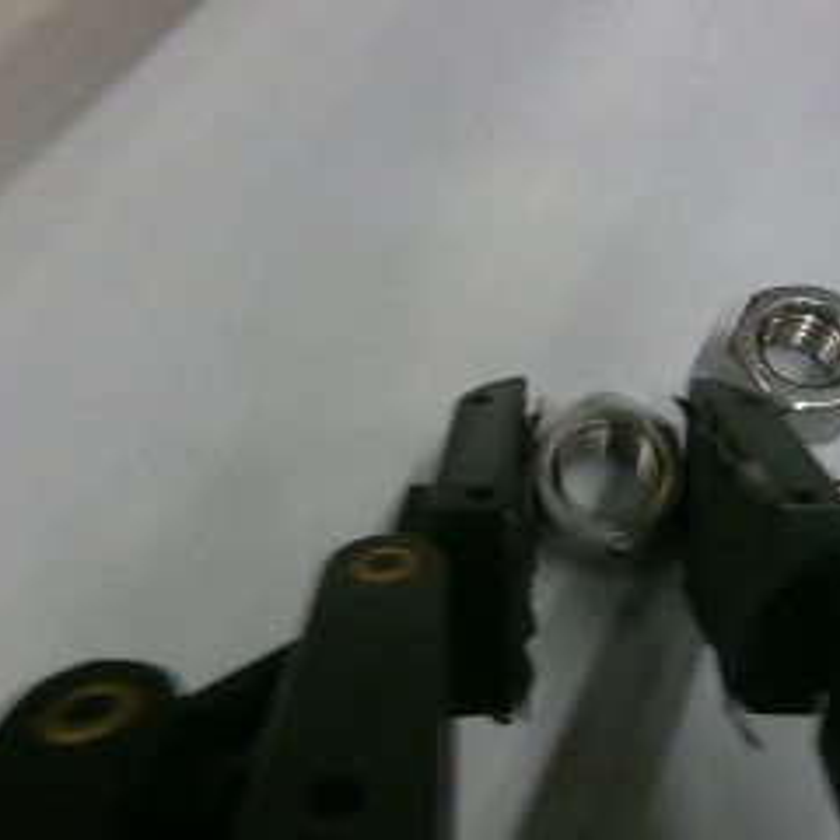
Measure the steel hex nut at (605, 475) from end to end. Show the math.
Real size ~ 1.9 cm
Edge pixels: (556, 525), (660, 421)
Size in pixels = sqrt((660 - 556)**2 + (525 - 421)**2) = 147 px
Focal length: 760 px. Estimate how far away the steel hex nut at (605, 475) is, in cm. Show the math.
Depth = focal length * real size / size in pixels = 760 * 1.9 / 147 = 9.8 cm
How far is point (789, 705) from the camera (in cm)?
7.7
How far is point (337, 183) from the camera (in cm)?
13.9
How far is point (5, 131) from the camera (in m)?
0.143
